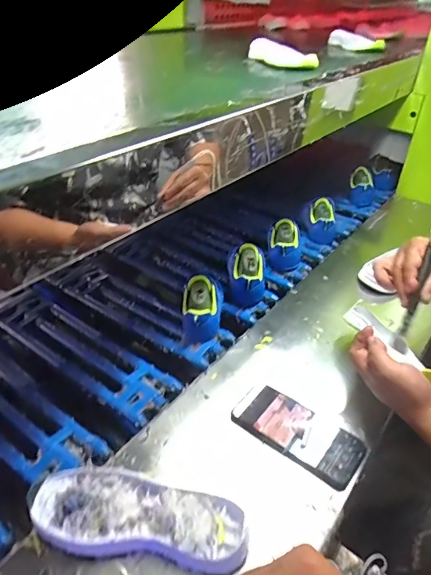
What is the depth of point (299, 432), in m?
0.529
